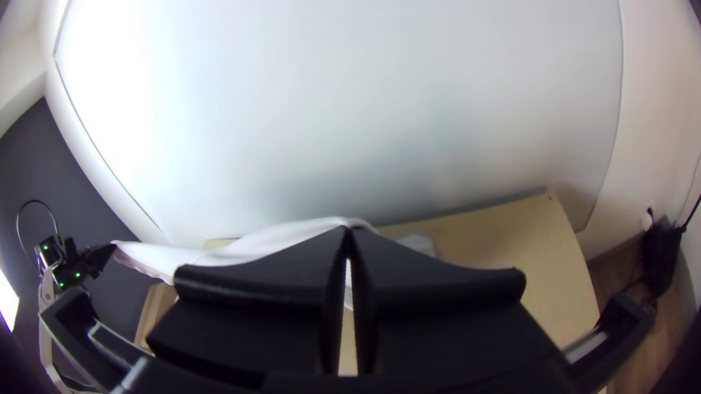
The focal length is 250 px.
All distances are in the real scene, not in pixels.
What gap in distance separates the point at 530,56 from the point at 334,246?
495mm

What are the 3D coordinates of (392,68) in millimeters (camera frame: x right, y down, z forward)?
(76, -174, 415)

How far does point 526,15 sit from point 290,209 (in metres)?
0.726

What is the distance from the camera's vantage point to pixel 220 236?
2.808 ft

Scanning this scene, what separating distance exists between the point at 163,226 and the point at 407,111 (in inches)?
46.06

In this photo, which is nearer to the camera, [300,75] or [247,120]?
[300,75]

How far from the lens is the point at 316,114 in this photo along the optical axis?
0.496m

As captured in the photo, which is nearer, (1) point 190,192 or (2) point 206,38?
(2) point 206,38

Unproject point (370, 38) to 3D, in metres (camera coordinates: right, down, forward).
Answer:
(0.036, -0.218, 0.386)

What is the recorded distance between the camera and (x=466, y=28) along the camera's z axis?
1.132ft

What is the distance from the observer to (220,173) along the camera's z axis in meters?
0.639

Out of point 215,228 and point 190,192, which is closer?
point 190,192

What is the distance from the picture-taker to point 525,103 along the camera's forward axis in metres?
0.407

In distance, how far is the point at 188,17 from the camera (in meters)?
0.374

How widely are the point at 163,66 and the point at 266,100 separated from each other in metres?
0.304

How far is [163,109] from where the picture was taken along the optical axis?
1.720 feet

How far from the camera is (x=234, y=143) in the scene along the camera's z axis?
0.568m

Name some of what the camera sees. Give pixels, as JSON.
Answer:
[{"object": "shirt", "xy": [256, 242]}]
